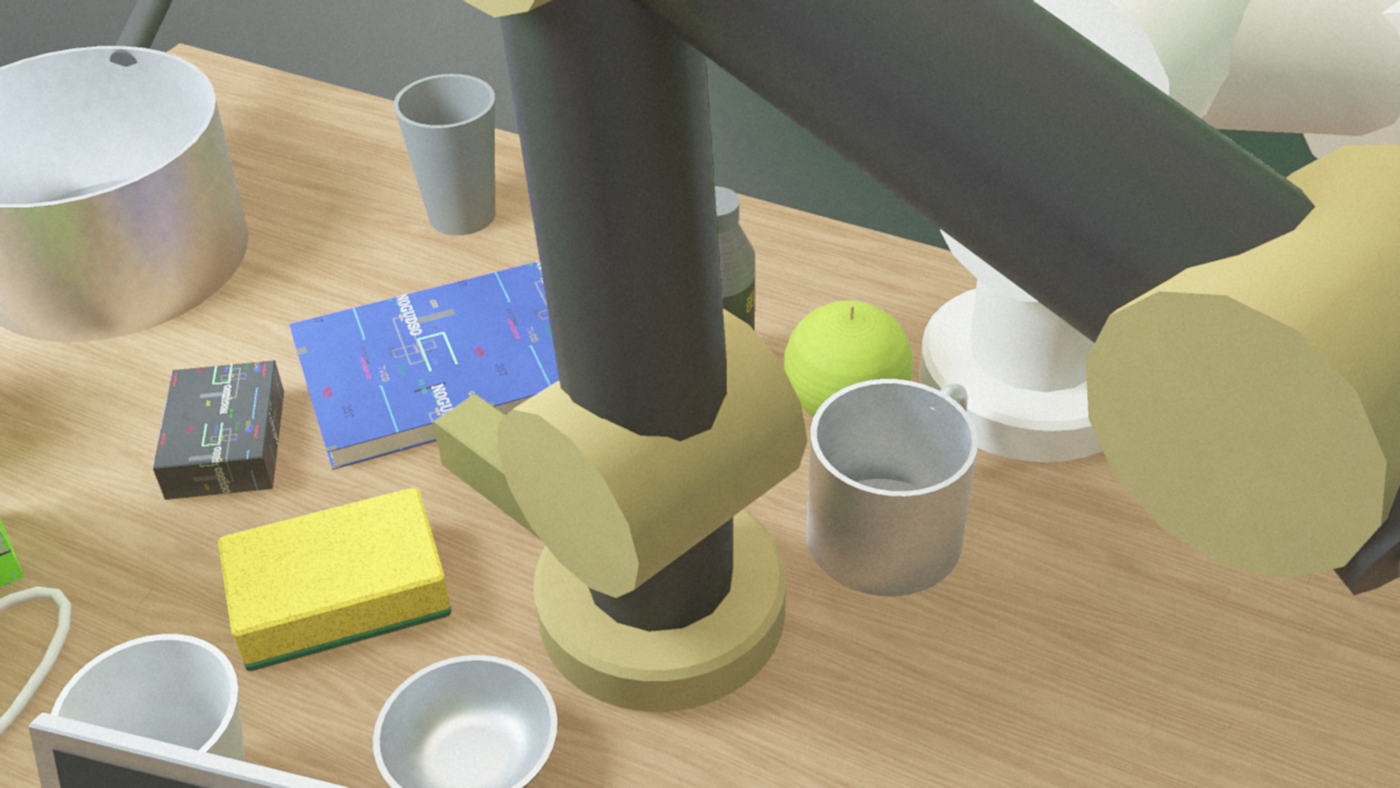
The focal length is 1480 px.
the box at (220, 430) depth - 36 inches
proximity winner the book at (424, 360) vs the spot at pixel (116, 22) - The book at (424, 360)
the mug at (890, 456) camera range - 35 inches
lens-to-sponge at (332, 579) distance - 32 inches
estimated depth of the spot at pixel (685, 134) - 23 inches
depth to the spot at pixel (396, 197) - 44 inches
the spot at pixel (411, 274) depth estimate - 42 inches
